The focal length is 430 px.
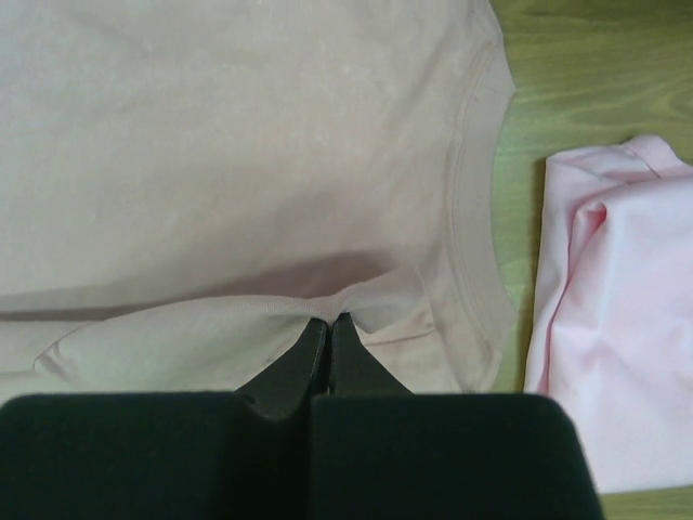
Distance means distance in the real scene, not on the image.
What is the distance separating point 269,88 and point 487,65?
0.123m

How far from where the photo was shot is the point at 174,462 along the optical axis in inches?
1.21

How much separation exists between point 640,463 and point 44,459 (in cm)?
31.7

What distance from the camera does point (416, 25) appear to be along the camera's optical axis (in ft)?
0.756

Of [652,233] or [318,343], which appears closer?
[318,343]

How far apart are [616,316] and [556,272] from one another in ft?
0.149

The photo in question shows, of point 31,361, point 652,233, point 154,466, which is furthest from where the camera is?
point 31,361

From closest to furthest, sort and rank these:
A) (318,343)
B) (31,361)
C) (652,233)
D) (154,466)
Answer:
(154,466) < (318,343) < (652,233) < (31,361)

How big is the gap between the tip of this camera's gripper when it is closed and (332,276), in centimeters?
11.0

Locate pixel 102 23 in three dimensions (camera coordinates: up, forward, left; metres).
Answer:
(0.129, 0.228, 0.134)

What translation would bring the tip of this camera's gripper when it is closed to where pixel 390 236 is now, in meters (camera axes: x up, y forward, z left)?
(0.035, 0.105, -0.030)

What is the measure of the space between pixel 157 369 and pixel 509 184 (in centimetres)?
24.2

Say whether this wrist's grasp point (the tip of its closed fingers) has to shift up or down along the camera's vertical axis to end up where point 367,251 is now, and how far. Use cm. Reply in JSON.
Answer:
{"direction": "up", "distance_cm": 2.6}

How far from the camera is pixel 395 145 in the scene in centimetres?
24.3

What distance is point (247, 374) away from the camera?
10.41 inches

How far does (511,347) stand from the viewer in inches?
10.64

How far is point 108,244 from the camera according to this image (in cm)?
25.2

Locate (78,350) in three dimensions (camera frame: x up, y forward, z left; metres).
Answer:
(-0.054, 0.256, 0.165)

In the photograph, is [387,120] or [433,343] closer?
[387,120]

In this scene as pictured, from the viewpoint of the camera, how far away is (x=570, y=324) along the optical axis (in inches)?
9.69

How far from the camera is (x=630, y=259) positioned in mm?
231

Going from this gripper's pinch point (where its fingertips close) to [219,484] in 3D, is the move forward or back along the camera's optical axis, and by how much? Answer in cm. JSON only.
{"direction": "back", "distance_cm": 11.4}

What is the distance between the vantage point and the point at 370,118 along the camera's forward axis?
0.240 meters

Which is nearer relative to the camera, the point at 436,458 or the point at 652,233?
the point at 436,458

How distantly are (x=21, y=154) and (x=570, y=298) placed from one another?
32.5cm

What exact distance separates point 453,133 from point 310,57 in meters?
0.090

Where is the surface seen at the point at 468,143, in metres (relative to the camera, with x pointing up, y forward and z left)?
(0.068, 0.244, -0.068)
